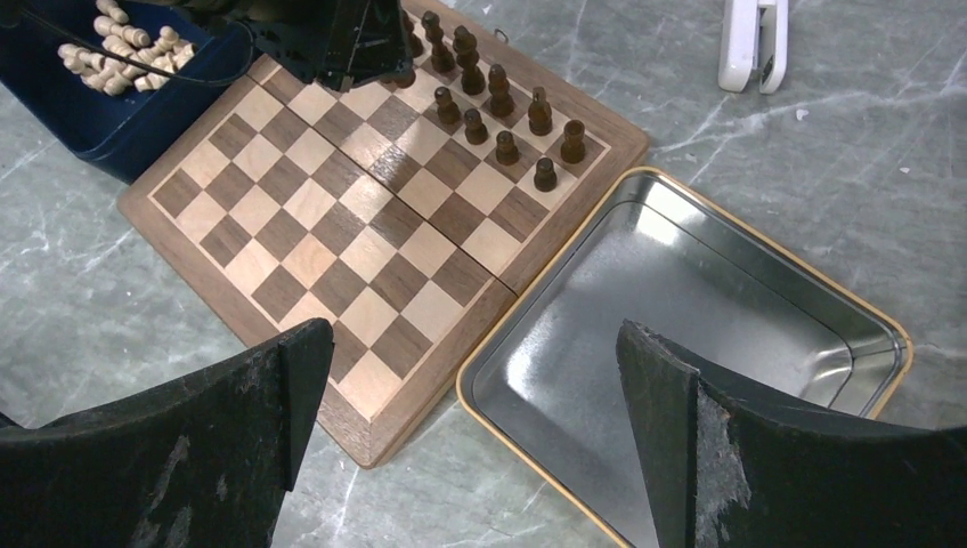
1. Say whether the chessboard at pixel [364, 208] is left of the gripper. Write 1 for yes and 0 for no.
1
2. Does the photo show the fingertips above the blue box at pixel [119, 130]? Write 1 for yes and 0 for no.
0
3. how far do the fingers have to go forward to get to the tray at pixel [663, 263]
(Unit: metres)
about 0.139 m
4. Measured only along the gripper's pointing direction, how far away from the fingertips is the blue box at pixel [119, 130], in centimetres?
about 22.1 cm
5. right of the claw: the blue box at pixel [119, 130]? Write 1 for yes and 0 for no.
0
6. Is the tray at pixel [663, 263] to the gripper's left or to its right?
right
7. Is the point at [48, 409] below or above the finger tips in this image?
below
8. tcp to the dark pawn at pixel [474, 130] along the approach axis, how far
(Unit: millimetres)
about 213 mm
